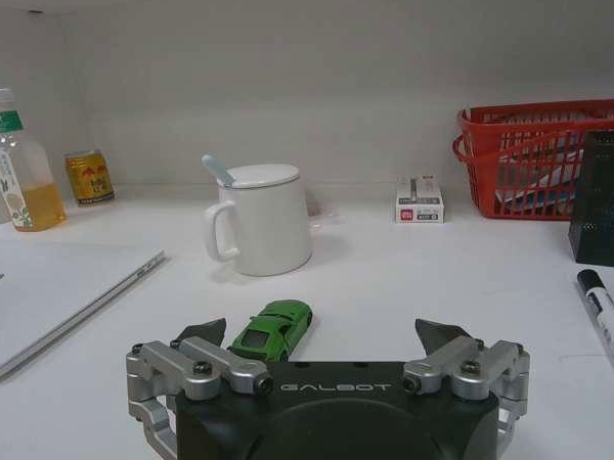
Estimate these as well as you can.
What's the distance to the white mug at (264, 220) from the camera position? A rough figure will do.
=> 0.38 meters
What's the distance to the car at (272, 330) from the camera position? A rough figure will do.
=> 0.27 meters
What's the distance to pixel (170, 142) from the camera position? A rough figure will do.
=> 0.78 meters
What's the distance to pixel (136, 25) from the camera position? A rough figure will do.
=> 0.71 meters
What's the distance to pixel (52, 430) from the camera position? A rough figure will do.
=> 0.24 meters
What's the distance to pixel (414, 230) from the camera position? A rough figure will do.
=> 0.48 meters
Find which of pixel (45, 412) and pixel (171, 271) lies farther from the camera.
=> pixel (171, 271)
